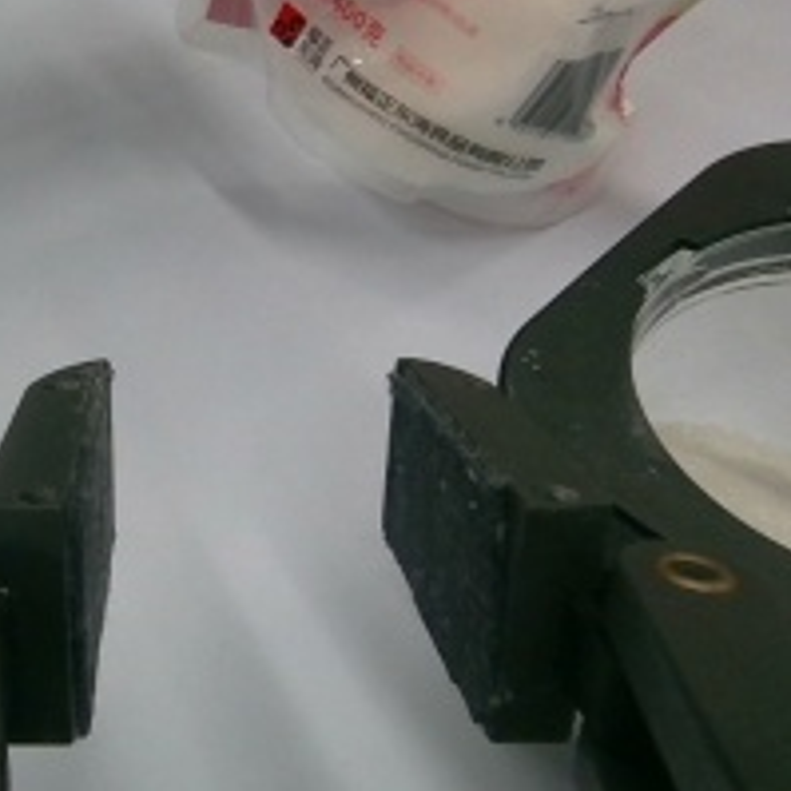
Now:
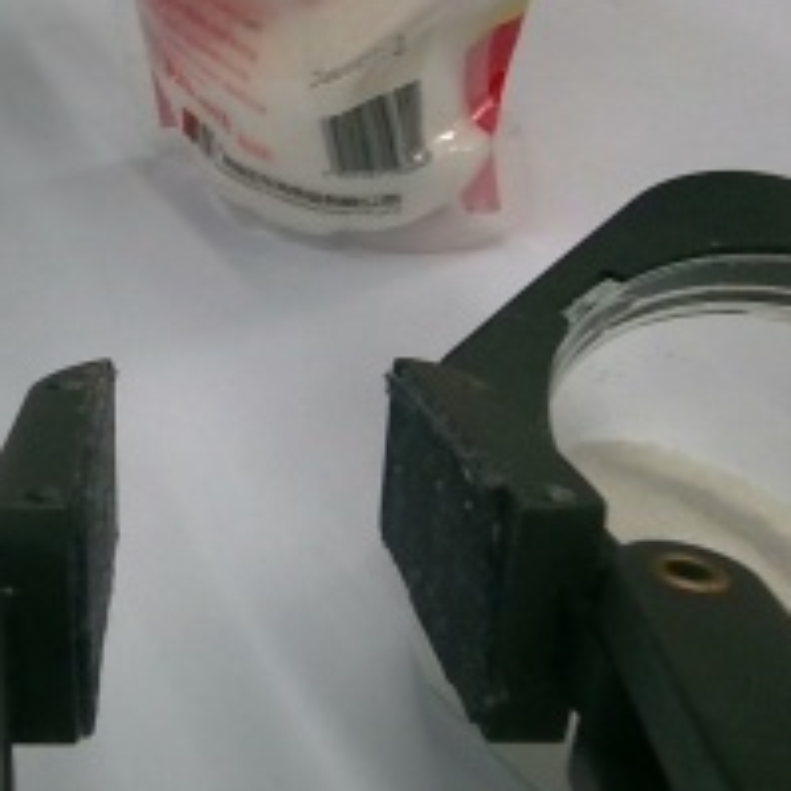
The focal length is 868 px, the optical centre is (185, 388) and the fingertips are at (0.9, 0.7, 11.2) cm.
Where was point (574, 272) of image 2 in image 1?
[649, 240]
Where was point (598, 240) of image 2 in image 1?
[672, 208]
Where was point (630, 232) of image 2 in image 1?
[702, 201]
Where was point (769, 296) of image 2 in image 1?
out of view
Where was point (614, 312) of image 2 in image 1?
[690, 280]
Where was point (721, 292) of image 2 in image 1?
out of view
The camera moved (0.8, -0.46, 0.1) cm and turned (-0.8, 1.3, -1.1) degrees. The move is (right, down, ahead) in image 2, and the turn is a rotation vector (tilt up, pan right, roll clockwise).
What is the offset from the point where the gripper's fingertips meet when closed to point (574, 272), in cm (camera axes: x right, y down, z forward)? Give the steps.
Same point in image 1: (649, 240)
Lens distortion: small
Corrected for the turn = (649, 240) rotated by (0.8, -1.3, 1.1) degrees = (628, 238)
Shift in x = 628 - 574 = 54 px
Pixels from centre = 628 - 185 = 443 px
Depth = (focal length * move right - pixels from centre * move ahead) / shift = (868 * 0.8 - 443 * 0.1) / 54 = (694.4 - 44.3) / 54 = 650.1 / 54 = 12.0 cm
Right of the camera = (x - centre x) * depth / focal length = (574 - 185) * 12.0 / 868 = 5.4 cm
Down from the camera = (y - centre y) * depth / focal length = (272 - 388) * 12.0 / 868 = -1.6 cm
From the fingertips = (right, down, depth) - fingertips = (5.4, -1.6, 12.0) - (0.9, 0.7, 11.2) = (4.5, -2.3, 0.8) cm
Between the fingers? no
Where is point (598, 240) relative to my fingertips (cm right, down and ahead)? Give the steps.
Same point in image 1: (672, 208)
Lens distortion: small
Corrected for the turn = (672, 208) rotated by (0.8, -1.3, 1.1) degrees = (651, 207)
Shift in x = 651 - 598 = 53 px
Pixels from centre = 651 - 185 = 466 px
Depth = (focal length * move right - pixels from centre * move ahead) / shift = (868 * 0.8 - 466 * 0.1) / 53 = (694.4 - 46.6) / 53 = 647.8 / 53 = 12.2 cm
Right of the camera = (x - centre x) * depth / focal length = (598 - 185) * 12.2 / 868 = 5.8 cm
Down from the camera = (y - centre y) * depth / focal length = (240 - 388) * 12.2 / 868 = -2.1 cm
From the fingertips = (right, down, depth) - fingertips = (5.8, -2.1, 12.2) - (0.9, 0.7, 11.2) = (4.9, -2.8, 1.0) cm
Between the fingers? no
